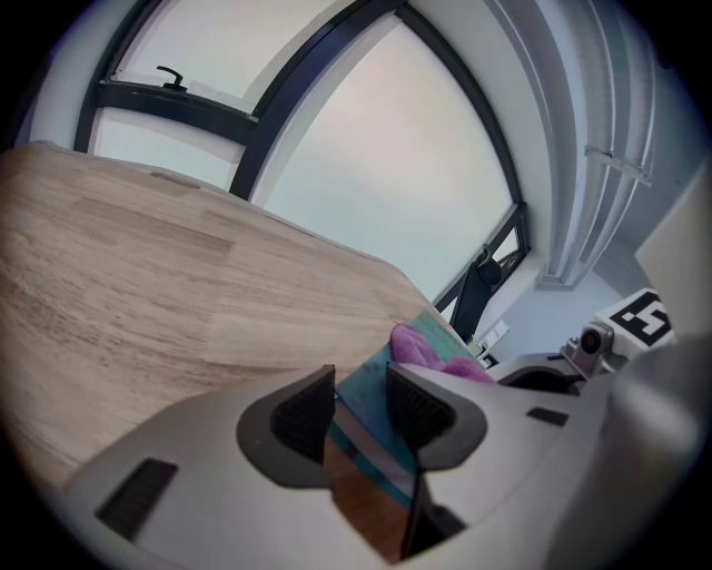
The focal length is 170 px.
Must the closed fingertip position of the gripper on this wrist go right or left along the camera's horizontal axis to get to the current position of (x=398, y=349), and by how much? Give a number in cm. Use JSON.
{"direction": "right", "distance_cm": 2.9}

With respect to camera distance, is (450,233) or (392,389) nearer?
(392,389)

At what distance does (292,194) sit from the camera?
2.098 ft

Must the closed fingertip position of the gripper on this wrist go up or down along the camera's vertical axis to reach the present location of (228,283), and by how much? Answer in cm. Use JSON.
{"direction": "up", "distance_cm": 5.4}

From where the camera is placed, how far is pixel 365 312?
236 mm

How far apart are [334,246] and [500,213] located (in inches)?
57.44

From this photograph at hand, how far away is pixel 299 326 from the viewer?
147 mm

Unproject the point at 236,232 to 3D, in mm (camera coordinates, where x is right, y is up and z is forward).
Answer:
(-168, 72, 199)

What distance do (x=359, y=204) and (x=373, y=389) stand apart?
79.1cm

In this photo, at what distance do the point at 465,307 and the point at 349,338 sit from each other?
76.8cm

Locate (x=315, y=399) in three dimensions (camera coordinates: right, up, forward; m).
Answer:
(-0.023, -0.065, 0.081)

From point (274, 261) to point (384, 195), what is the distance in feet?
2.395

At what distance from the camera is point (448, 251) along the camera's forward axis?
113.3 cm

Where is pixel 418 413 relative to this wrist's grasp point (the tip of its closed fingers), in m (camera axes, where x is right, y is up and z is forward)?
(0.026, -0.019, -0.034)

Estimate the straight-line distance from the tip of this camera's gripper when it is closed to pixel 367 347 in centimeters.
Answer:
7.1

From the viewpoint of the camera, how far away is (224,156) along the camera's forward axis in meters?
0.422

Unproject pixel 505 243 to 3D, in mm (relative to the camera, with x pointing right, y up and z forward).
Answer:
(1542, 421, 1379)

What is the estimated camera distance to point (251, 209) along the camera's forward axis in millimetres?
280

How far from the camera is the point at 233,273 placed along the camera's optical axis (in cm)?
14.4

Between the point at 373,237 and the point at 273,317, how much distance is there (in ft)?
2.693

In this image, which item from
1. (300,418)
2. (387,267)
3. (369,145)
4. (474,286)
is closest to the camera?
(300,418)

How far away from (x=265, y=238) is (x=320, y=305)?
142 mm

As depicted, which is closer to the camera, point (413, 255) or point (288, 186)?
point (288, 186)

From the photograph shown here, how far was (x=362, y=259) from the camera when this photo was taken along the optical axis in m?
0.430

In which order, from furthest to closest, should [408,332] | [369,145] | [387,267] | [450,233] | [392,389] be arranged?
[450,233] → [369,145] → [387,267] → [408,332] → [392,389]

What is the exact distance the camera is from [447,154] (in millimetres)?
689

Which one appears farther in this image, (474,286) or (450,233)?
(450,233)
